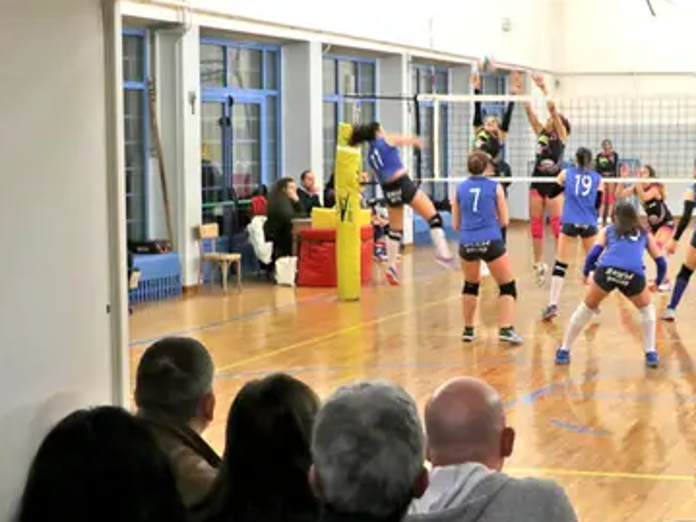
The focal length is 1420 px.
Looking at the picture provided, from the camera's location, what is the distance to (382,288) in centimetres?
1544

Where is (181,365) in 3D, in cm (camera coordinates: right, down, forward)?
(-38, 24, 325)

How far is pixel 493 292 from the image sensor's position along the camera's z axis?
1462 cm

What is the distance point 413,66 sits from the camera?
21667mm

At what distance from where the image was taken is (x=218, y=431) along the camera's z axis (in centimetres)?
776

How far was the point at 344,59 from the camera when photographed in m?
19.7

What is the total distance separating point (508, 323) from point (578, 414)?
334cm

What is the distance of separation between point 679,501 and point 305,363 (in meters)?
4.22

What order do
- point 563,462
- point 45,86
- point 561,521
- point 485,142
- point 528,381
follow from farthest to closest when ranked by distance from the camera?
1. point 485,142
2. point 528,381
3. point 563,462
4. point 45,86
5. point 561,521

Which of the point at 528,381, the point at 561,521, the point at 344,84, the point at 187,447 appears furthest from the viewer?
the point at 344,84

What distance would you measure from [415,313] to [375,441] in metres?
11.1

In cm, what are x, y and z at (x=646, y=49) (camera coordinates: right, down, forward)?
(515, -365, 2427)

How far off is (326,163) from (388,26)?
231 centimetres

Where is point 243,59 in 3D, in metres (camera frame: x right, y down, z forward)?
(-1.28, -2.48, 17.45)

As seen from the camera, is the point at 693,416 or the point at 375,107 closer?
the point at 693,416

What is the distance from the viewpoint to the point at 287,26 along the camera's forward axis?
1714 centimetres

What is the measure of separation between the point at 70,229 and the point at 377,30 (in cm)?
1573

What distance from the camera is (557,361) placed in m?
10.2

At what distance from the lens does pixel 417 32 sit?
820 inches

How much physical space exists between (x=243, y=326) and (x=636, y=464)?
569cm

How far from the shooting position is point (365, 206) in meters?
16.7

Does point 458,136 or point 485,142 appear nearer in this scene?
point 485,142

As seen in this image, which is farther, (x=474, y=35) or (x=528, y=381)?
(x=474, y=35)
